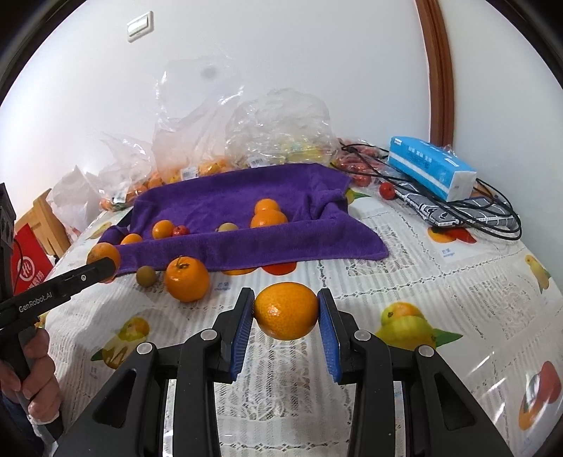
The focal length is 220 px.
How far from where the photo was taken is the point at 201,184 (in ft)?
1.24

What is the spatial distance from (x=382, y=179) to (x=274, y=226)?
23.4 cm

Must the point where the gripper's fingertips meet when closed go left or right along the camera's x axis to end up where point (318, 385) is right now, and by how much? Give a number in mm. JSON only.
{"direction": "right", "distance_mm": 20}

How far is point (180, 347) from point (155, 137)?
0.35 meters

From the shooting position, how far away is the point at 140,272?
0.652ft

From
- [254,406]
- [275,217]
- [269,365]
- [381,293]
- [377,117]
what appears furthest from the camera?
[377,117]

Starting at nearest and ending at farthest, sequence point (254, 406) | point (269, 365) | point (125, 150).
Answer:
point (254, 406), point (269, 365), point (125, 150)

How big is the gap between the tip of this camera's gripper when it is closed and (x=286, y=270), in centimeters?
8.4

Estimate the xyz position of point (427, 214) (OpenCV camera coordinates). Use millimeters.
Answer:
(184, -33, 239)

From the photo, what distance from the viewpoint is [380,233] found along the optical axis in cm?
24.3

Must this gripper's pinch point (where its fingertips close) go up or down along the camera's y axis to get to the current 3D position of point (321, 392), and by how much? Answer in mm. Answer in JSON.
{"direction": "down", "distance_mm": 61}

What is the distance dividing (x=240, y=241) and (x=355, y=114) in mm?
472

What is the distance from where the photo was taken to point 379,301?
168mm

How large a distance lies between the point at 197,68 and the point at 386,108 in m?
0.46

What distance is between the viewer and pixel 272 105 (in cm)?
24.9

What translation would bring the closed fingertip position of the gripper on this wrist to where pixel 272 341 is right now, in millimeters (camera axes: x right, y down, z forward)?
(-11, 41, 22)

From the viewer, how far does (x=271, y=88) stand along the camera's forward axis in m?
0.43

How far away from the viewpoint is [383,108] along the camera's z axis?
0.45 m

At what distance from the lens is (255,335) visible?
15.7 cm

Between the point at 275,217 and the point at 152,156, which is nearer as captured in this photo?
the point at 275,217

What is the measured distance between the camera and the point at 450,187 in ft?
0.80

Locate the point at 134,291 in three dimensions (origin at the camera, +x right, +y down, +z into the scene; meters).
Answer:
(-0.176, 0.061, 0.203)

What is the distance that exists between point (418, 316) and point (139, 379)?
0.19 meters

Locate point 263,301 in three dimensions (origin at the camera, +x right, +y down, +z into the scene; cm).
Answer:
(-1.1, 3.1, 10.4)

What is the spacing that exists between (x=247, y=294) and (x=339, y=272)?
4.63 inches

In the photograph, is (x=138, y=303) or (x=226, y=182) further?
(x=226, y=182)

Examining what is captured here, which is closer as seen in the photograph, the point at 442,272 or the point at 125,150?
the point at 442,272
